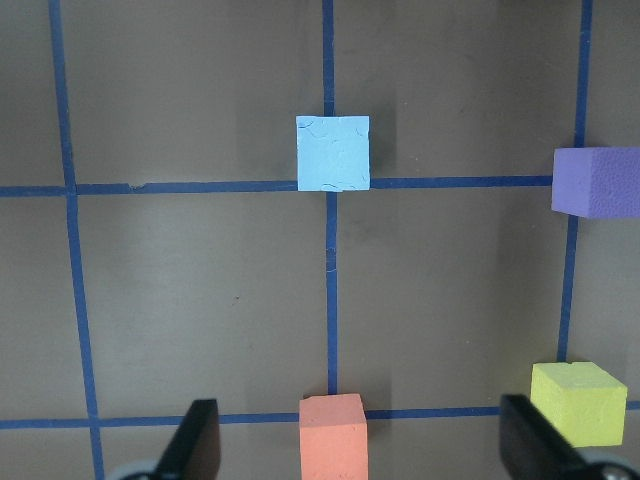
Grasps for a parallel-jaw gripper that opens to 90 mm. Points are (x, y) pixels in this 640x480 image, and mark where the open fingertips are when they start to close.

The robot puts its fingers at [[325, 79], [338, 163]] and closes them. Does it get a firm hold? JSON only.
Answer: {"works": false, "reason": "finger_hits_object"}

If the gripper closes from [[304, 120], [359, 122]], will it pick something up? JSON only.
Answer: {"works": false, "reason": "too_narrow"}

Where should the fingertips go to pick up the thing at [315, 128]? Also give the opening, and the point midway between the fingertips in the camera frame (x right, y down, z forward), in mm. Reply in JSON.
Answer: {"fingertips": [[286, 154], [376, 154]], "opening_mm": 78, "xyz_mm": [8, -75, 408]}

